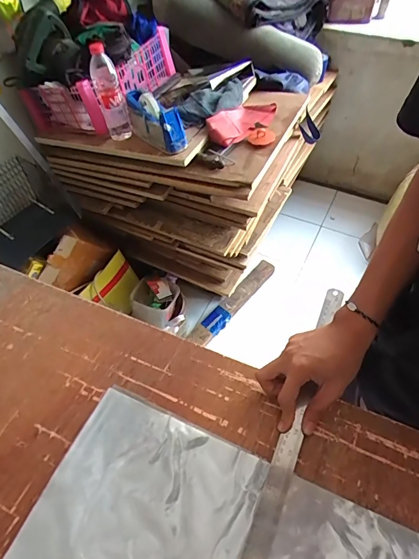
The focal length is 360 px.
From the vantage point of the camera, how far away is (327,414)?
44.5 centimetres

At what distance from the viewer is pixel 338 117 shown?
60.37 inches

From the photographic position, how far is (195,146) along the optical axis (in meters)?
0.932

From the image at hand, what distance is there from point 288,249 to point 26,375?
1337 millimetres

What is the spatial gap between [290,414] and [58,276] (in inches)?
35.12

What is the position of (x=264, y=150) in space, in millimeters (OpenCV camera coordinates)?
(142, -333, 939)

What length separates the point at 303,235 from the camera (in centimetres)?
170.5

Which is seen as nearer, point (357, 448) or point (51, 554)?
point (51, 554)

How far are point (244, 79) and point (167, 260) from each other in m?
0.647

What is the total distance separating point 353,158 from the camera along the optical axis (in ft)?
5.440

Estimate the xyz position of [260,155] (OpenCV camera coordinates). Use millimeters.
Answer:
(131, -318, 931)

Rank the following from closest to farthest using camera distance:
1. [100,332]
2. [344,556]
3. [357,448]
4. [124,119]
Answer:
1. [344,556]
2. [357,448]
3. [100,332]
4. [124,119]

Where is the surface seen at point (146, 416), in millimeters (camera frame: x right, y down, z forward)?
(-78, 167, 445)

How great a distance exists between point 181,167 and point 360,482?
773 mm

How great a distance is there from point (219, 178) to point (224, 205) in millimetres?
110

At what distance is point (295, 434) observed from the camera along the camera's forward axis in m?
0.428

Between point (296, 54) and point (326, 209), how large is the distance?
30.75 inches

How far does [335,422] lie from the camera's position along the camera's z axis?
1.442 ft

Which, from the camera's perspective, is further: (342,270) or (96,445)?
(342,270)

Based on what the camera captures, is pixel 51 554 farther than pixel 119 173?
No

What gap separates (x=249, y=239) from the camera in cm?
116.9

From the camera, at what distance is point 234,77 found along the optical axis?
1050mm

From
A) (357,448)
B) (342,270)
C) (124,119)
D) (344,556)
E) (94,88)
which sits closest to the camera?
(344,556)
